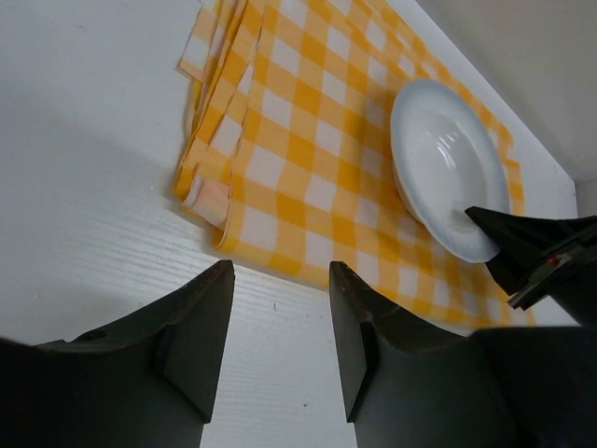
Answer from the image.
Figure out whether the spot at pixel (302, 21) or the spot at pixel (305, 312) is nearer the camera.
The spot at pixel (305, 312)

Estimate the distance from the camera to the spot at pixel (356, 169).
31.5 centimetres

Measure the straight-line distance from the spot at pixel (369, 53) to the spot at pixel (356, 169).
13.3 centimetres

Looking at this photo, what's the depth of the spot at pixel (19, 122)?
18.2 centimetres

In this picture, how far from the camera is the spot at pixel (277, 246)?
24.2 centimetres

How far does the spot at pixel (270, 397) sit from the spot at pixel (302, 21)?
30.1 centimetres

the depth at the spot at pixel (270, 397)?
24.1 centimetres

